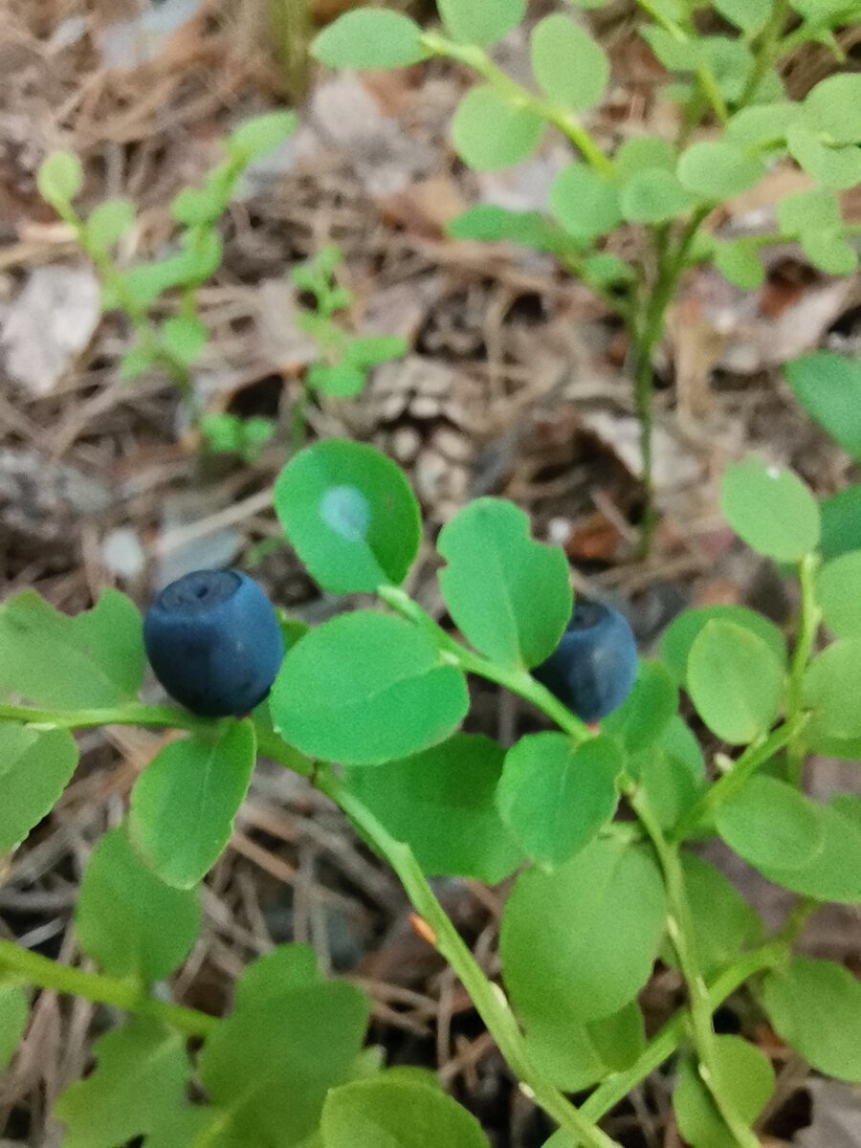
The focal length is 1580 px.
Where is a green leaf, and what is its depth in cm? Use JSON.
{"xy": [366, 690], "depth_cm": 8.9}
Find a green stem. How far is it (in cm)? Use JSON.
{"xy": [803, 662], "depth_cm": 10.2}
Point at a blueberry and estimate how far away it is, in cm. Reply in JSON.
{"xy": [213, 642], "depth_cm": 9.4}
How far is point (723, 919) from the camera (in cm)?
11.0
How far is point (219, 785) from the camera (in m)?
0.09
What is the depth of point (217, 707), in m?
0.10
